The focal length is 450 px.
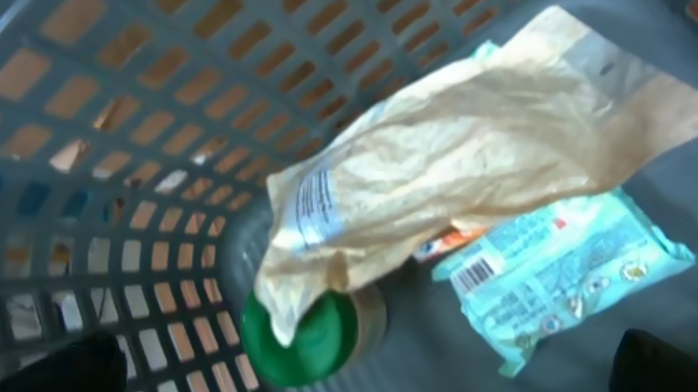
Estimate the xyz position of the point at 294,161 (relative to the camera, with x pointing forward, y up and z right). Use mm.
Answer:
(334, 26, -41)

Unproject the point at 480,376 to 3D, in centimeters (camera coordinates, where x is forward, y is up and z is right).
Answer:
(28.7, -11.6, 8.5)

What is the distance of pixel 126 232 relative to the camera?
28.6 cm

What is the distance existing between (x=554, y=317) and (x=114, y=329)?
25.9 cm

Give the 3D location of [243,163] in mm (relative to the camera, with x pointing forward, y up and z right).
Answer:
(309, 22, -73)

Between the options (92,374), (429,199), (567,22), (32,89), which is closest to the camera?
(92,374)

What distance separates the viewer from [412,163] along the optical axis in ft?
0.802

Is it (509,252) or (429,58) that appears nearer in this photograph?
(509,252)

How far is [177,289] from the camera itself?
1.042 feet

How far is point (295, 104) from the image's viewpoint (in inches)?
11.05

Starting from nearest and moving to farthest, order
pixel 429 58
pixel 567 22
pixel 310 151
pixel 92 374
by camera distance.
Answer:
pixel 92 374
pixel 567 22
pixel 429 58
pixel 310 151

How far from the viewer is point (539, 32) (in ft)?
0.879

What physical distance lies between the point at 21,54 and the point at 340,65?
0.159m

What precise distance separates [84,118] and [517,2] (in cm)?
26.5

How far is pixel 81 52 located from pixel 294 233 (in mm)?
135

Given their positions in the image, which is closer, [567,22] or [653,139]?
[653,139]

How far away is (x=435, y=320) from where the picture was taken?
11.92 inches

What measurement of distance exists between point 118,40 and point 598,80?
219 mm

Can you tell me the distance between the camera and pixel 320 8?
22.4 cm

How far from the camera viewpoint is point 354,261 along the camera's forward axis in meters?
0.219

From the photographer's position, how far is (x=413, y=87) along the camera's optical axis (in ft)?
0.957

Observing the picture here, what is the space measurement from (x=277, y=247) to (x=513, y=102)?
0.150 meters

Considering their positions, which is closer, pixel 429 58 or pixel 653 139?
pixel 653 139
